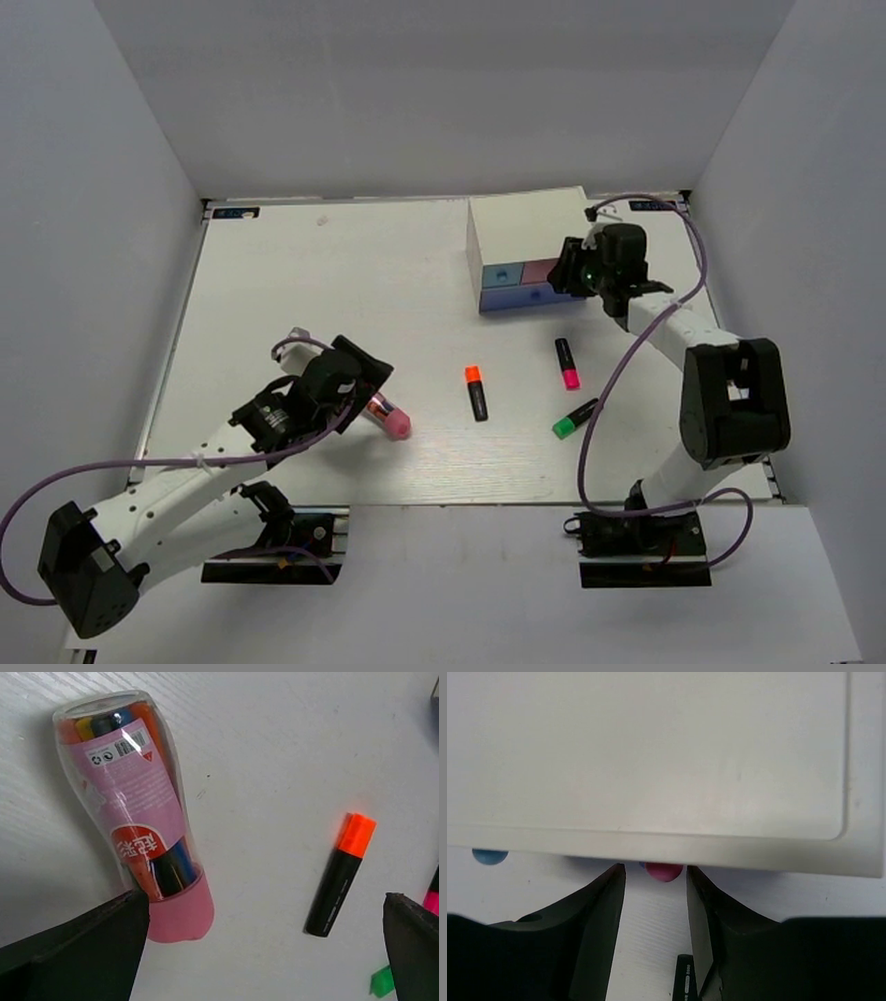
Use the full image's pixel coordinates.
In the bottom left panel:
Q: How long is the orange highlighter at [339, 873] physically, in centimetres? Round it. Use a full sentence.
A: The longest side of the orange highlighter at [339, 873] is approximately 11 cm.
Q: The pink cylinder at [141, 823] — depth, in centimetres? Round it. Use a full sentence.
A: In camera coordinates, the pink cylinder at [141, 823] has a depth of 19 cm.
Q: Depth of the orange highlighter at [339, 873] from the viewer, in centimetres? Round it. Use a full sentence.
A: The distance between the lens and the orange highlighter at [339, 873] is 34 cm.
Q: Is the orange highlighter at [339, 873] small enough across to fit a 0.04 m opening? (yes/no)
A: yes
